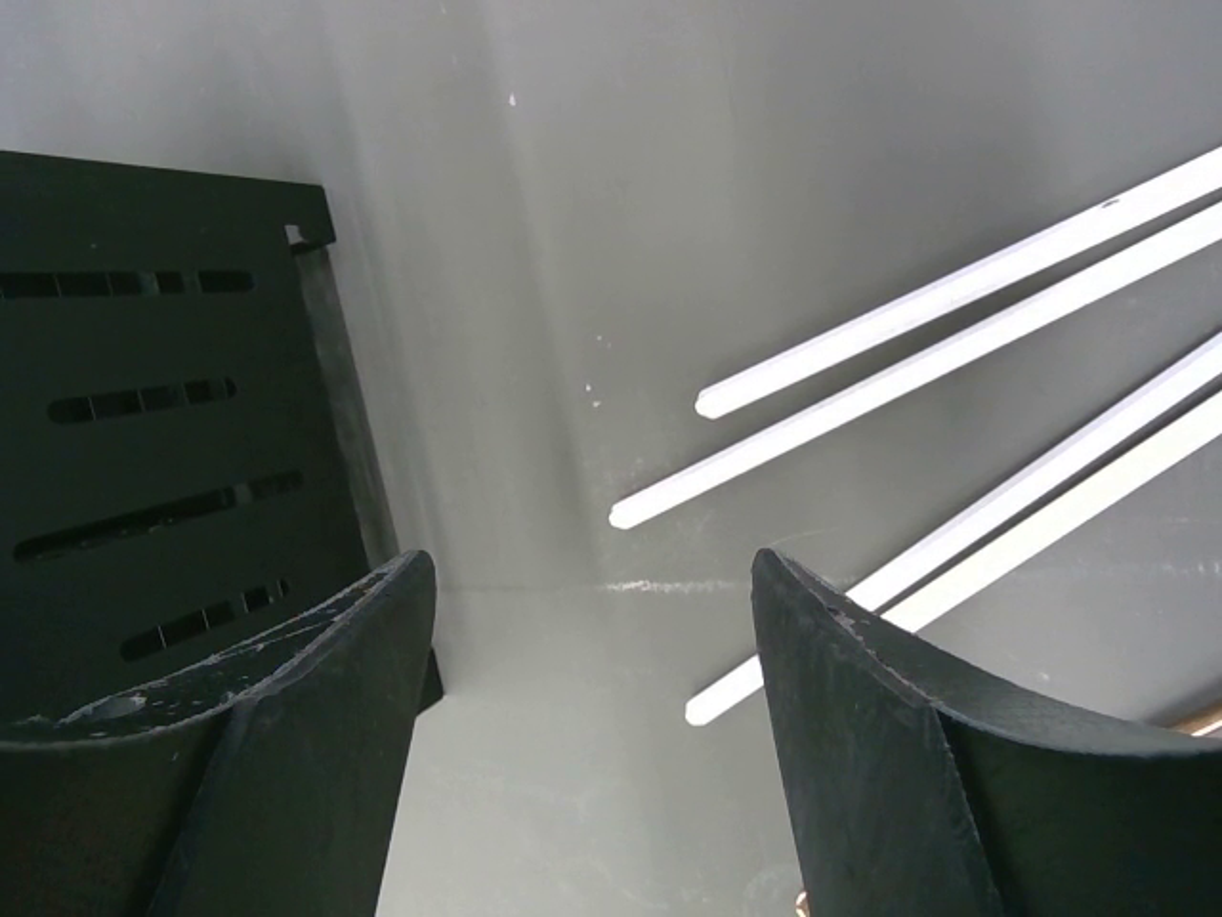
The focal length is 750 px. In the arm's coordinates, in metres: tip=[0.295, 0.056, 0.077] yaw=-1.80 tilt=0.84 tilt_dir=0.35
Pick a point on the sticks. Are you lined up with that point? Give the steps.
Sticks: pixel (955, 287)
Spot straight below the gripper: (718, 499)
Error right in the picture: about 0.055 m
Error up in the picture: about 0.056 m
Picture right, in the arm's axes = (cos(yaw), sin(yaw)) = (cos(-1.80), sin(-1.80)) = (-0.227, -0.974)
Picture up, in the arm's axes = (-sin(yaw), cos(yaw)) = (0.974, -0.227)
Move = error right * picture right + error up * picture up = 0.055 * (-0.227, -0.974) + 0.056 * (0.974, -0.227) = (0.042, -0.066) m
Goal = tip + move = (0.295, 0.056) + (0.042, -0.066) = (0.337, -0.010) m
Distance to move = sqrt(0.042^2 + (-0.066)^2) = 0.078 m
Lined up (within 0.02 m)? 0.078 >= 0.02, so no
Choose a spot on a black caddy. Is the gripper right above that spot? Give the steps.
Black caddy: pixel (172, 383)
Spot straight below the gripper: (718, 499)
Error right in the picture: about -0.134 m
Error up in the picture: about 0.029 m
Picture right, in the arm's axes = (cos(yaw), sin(yaw)) = (cos(-1.80), sin(-1.80)) = (-0.227, -0.974)
Picture up, in the arm's axes = (-sin(yaw), cos(yaw)) = (0.974, -0.227)
Move = error right * picture right + error up * picture up = -0.134 * (-0.227, -0.974) + 0.029 * (0.974, -0.227) = (0.059, 0.124) m
Goal = tip + move = (0.295, 0.056) + (0.059, 0.124) = (0.354, 0.180) m
Distance to move = sqrt(0.059^2 + 0.124^2) = 0.137 m
Lined up (within 0.02 m)? 0.137 >= 0.02, so no
